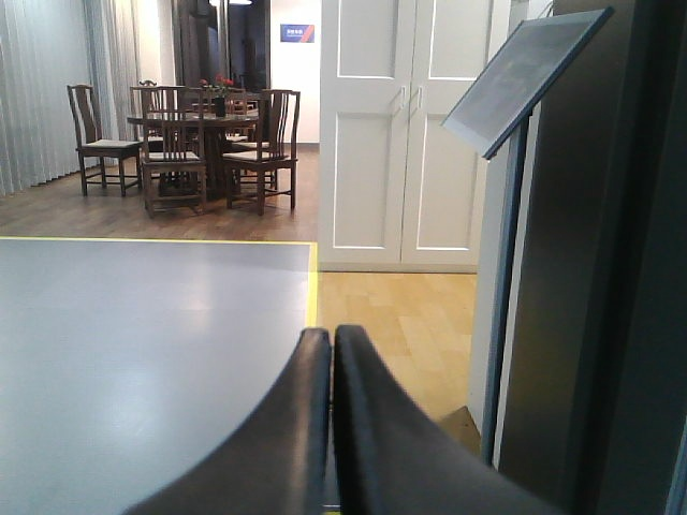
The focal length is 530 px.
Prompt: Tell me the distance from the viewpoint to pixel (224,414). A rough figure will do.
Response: Approximately 1.7m.

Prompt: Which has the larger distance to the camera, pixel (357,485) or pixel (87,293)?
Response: Pixel (87,293).

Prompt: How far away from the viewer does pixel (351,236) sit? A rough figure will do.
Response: Approximately 2.7m.

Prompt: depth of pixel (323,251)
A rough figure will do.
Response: Approximately 2.7m.

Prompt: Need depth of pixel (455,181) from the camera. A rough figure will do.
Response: Approximately 2.6m.

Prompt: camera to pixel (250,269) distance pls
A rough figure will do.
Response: Approximately 2.8m.

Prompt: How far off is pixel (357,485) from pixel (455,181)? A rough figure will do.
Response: Approximately 2.6m.

